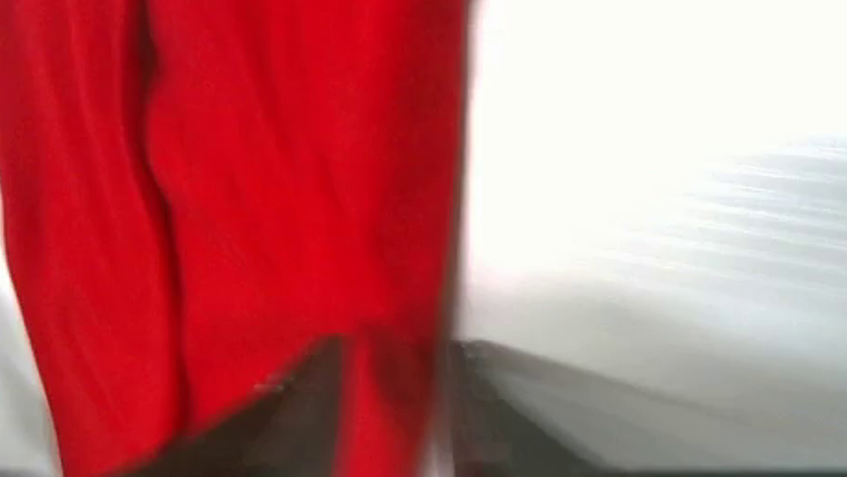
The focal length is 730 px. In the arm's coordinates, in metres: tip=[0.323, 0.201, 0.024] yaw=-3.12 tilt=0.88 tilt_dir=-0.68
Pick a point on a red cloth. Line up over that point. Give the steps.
Red cloth: pixel (215, 12)
Where the gripper would land: (410, 349)
Offset right in the picture ≈ -0.054 m
Offset up in the picture ≈ 0.066 m
Picture right, in the arm's axes = (cos(yaw), sin(yaw)) = (cos(-3.12), sin(-3.12)) = (-1.000, -0.022)
Picture up, in the arm's axes = (-sin(yaw), cos(yaw)) = (0.022, -1.000)
Move = offset right * picture right + offset up * picture up = -0.054 * (-1.000, -0.022) + 0.066 * (0.022, -1.000) = (0.055, -0.065) m
New position = tip + move = (0.323, 0.201) + (0.055, -0.065) = (0.378, 0.136) m
Distance to move = sqrt(0.055^2 + (-0.065)^2) = 0.085 m
Lined up before moving (within 0.02 m)? 0.085 >= 0.02, so no
